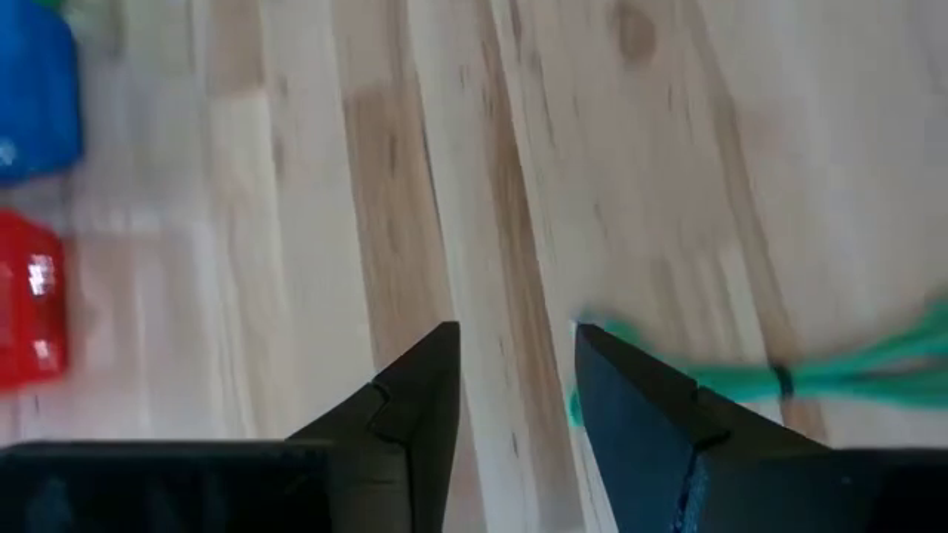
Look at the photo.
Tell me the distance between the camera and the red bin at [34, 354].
26.0 centimeters

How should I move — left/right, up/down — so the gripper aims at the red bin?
left by 25.3 centimeters, down by 7.6 centimeters

